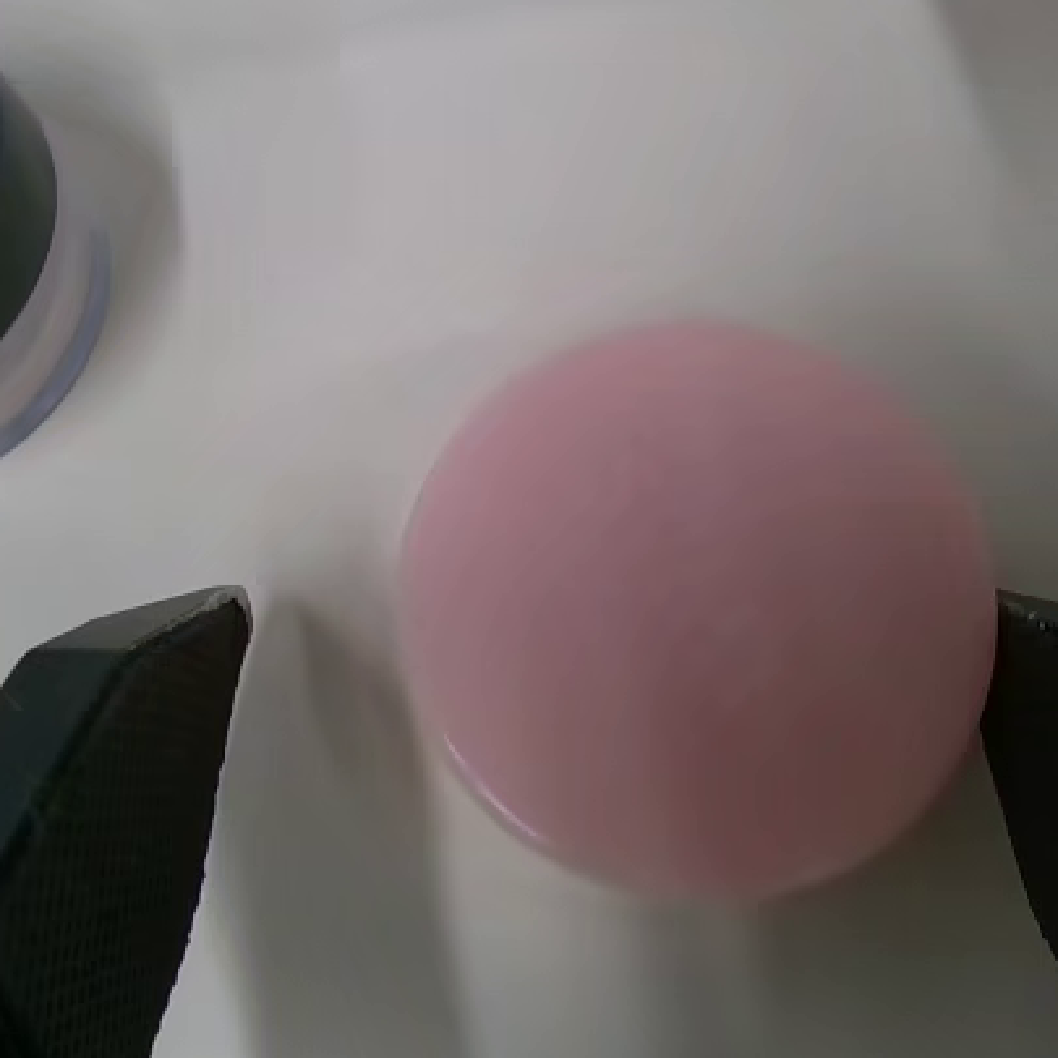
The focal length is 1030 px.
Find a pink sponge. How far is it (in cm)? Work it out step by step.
Location: (701, 589)
Opposite edges: (403, 611), (993, 611)
Size in pixels = 993 − 403 = 590 px
True size ≈ 5.1 cm
Distance = focal length × true size ÷ size in pixels = 1030 × 5.1 ÷ 590 = 8.9 cm
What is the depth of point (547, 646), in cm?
8.8
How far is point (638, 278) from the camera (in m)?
0.13
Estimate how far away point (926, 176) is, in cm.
13.6
